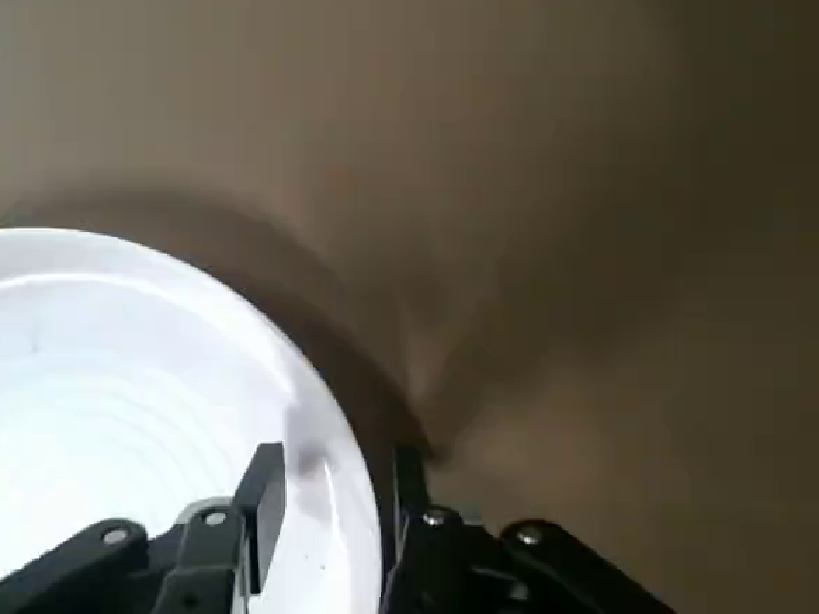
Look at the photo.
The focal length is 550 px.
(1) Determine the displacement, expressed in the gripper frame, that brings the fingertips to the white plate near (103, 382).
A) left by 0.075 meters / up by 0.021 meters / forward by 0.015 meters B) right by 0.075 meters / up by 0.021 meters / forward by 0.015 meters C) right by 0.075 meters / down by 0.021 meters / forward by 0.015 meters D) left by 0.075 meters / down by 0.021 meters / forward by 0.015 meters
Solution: A
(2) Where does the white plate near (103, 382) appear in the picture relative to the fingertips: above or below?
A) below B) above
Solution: B
